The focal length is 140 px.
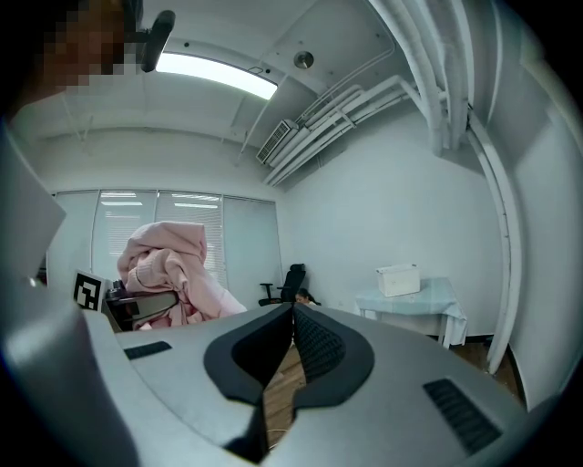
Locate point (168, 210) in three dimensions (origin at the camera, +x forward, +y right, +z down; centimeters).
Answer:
(177.2, -197.3, -34.8)

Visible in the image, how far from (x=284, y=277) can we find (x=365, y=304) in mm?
1825

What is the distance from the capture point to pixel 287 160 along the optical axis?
223.6cm

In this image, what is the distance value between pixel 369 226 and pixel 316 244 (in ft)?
3.168

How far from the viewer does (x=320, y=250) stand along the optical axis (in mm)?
2285

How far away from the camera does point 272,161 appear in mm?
2386

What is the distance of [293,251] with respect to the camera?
284.4 cm

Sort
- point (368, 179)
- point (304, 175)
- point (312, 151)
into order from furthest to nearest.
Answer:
1. point (304, 175)
2. point (312, 151)
3. point (368, 179)

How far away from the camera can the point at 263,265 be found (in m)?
2.512

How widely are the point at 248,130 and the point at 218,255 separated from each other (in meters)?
2.422

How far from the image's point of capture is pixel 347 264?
186.6 centimetres

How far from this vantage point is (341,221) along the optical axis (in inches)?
78.18

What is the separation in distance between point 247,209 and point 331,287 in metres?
2.056

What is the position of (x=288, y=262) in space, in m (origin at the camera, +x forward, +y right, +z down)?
(2.794, -0.063, 0.629)

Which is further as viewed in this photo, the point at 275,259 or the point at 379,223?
the point at 275,259

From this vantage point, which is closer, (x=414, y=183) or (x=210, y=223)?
(x=414, y=183)

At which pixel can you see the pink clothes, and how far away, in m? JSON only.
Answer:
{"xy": [168, 265], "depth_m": 0.170}

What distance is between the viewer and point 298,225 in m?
2.771
